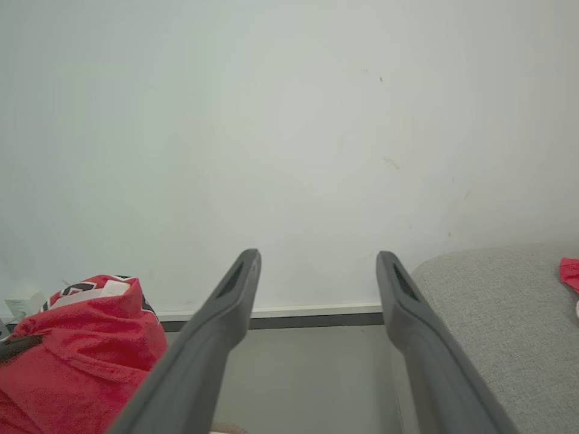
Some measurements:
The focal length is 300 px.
3D distance between the spot at pixel (184,179) and the spot at pixel (348,268):
43.5 centimetres
distance from camera to the spot at pixel (411,227):
64.7 centimetres
the spot at pixel (184,179) range from camera:
69.8 centimetres
estimated depth of the spot at pixel (134,167):
70.8 centimetres
more distant: the spot at pixel (348,268) or the spot at pixel (289,47):
the spot at pixel (348,268)
